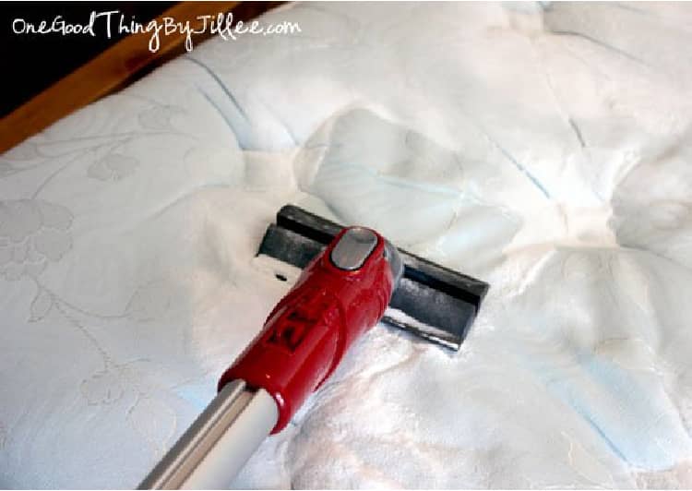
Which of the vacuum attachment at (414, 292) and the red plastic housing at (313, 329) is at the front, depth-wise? the red plastic housing
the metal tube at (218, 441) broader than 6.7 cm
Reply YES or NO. NO
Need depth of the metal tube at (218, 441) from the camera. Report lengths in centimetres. 58.4 cm
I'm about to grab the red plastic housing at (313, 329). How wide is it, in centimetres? 4.5 cm
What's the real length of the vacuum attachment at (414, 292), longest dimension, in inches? 5.5 in
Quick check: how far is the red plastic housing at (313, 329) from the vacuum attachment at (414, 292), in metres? 0.124 m
